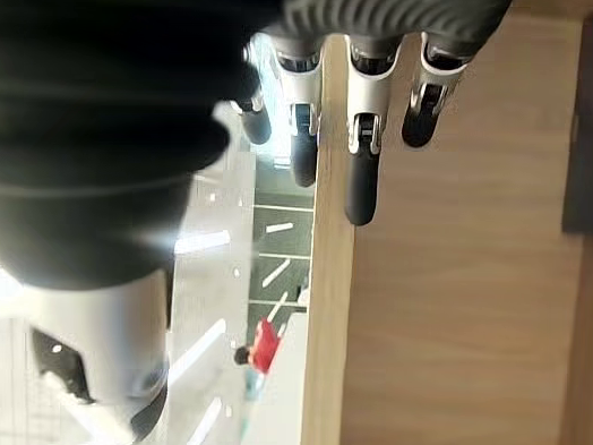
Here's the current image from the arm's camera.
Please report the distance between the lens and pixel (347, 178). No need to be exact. ~16 cm.
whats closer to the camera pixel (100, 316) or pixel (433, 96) Pixel (100, 316).
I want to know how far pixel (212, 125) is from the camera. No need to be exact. ~7 cm.
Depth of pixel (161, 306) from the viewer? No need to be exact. ~8 cm.
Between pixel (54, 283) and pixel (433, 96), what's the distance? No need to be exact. ~13 cm.
